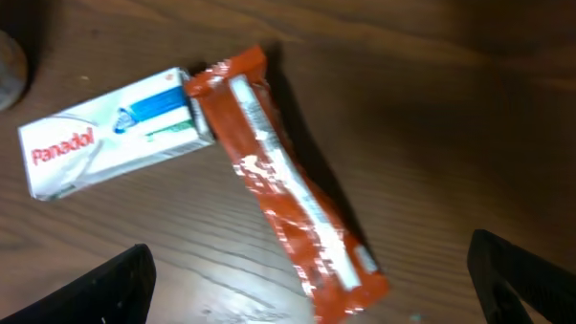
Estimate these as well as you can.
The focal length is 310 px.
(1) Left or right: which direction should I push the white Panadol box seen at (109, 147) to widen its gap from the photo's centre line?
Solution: left
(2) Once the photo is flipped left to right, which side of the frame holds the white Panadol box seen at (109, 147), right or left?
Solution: right
